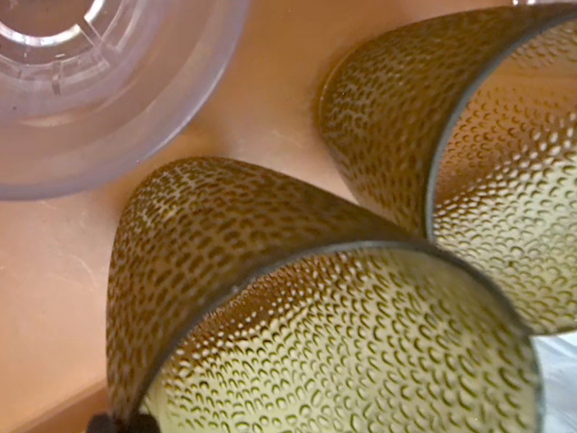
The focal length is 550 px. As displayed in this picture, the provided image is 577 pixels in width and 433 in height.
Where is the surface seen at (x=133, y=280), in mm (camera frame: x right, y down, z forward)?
(-34, 13, 118)

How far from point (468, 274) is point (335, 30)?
0.112 metres

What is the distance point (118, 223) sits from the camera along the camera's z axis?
7.57 inches

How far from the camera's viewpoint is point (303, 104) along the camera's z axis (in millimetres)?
204

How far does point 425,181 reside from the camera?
0.445ft

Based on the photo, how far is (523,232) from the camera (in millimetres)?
191

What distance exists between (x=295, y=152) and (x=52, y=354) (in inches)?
4.54

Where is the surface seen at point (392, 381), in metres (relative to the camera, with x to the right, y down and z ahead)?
(0.020, 0.033, 0.141)

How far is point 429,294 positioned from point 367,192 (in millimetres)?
40

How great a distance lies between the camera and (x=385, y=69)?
16.1 centimetres

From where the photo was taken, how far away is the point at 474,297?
0.121 meters

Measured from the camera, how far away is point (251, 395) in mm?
149

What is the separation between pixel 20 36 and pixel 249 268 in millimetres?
116

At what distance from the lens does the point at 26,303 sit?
18.9 cm

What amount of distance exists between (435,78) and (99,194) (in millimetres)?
111

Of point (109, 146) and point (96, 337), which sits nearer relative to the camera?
point (109, 146)

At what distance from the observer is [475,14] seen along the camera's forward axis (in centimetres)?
15.2

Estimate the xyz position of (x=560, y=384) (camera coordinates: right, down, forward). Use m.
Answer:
(0.073, 0.043, 0.200)

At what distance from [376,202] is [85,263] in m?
0.102
